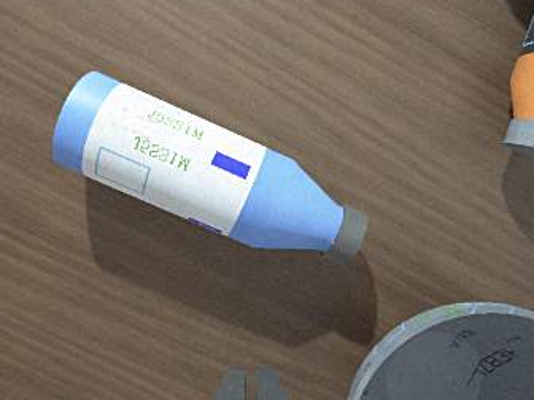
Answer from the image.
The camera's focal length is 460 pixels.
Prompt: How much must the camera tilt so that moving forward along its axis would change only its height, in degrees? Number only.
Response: 8

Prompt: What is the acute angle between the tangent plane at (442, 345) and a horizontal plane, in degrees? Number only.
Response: 0

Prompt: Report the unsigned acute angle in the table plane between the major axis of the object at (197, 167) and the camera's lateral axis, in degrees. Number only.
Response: 24

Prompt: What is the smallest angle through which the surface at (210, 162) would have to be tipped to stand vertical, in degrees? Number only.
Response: 70

